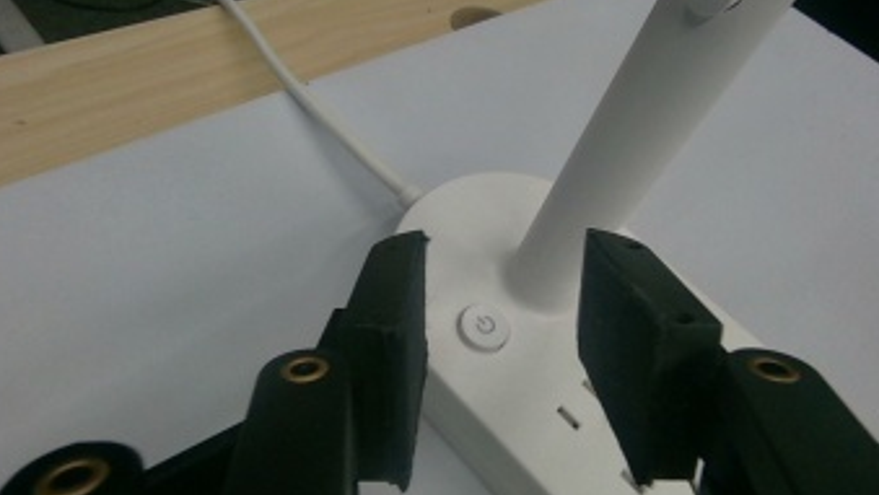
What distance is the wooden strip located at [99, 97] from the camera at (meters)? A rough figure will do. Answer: Depth: 0.26 m.
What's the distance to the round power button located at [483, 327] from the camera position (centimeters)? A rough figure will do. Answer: About 17 cm from the camera.
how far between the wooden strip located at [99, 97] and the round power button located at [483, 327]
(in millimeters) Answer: Approximately 217 mm.
